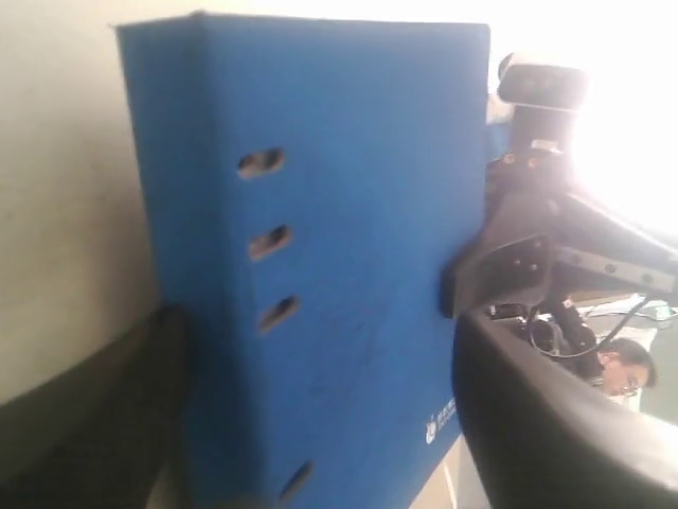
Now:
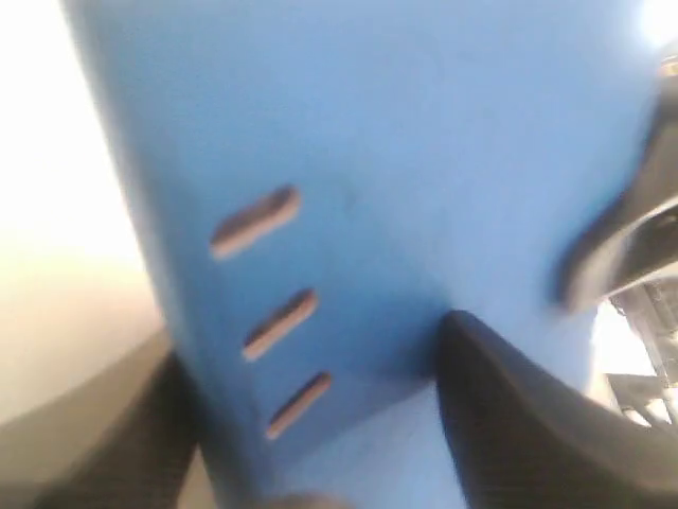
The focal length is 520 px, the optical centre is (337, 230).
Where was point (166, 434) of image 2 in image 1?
on the gripper
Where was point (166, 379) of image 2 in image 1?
on the gripper
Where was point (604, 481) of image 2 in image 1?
on the gripper
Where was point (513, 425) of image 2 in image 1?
on the gripper
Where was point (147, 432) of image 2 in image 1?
on the gripper
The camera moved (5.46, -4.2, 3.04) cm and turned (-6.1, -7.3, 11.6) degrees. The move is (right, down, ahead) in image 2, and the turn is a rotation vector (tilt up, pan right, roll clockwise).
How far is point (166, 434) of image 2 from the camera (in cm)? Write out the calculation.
Same point in image 1: it moves with the camera, so can't triangulate
Depth by eye ~ 6.8 cm
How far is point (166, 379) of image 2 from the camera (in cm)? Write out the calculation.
Same point in image 1: it moves with the camera, so can't triangulate
Depth by eye ~ 8.5 cm
